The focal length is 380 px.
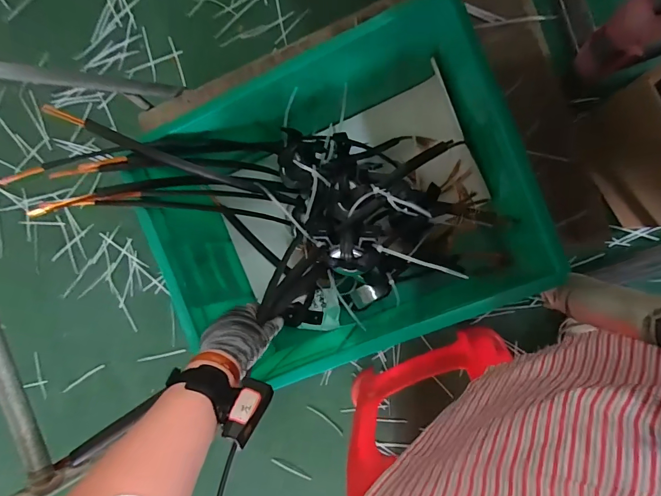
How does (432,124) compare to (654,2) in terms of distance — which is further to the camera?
(432,124)

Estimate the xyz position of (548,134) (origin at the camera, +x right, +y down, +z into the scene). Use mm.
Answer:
(391, -202, 660)

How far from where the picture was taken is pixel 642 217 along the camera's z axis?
2.219 ft

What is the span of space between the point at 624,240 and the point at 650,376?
22.57 inches

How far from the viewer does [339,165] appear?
23.12 inches

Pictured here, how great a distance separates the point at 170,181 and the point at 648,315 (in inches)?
26.96

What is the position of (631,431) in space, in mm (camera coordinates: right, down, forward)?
(241, 147, 275)

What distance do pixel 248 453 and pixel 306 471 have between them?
152 millimetres

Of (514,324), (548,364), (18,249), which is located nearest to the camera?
(548,364)

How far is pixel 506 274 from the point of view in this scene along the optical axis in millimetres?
674

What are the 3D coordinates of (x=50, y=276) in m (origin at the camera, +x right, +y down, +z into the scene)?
(-0.748, 0.081, 1.084)

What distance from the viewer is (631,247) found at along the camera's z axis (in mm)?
754

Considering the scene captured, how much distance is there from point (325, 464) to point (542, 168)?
32.53 inches

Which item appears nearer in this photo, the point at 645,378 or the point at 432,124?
the point at 645,378

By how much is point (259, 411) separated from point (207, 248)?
37.2 centimetres

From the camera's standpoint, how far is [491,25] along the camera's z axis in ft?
2.26

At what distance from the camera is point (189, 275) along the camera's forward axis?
0.61m

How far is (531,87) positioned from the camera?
0.66 meters

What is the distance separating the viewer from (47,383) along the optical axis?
3.474 feet

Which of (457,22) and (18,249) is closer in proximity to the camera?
(457,22)

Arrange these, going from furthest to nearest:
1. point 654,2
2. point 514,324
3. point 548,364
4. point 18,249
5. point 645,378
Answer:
point 18,249, point 514,324, point 654,2, point 548,364, point 645,378

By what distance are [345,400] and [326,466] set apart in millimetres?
175

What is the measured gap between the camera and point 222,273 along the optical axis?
2.373 ft
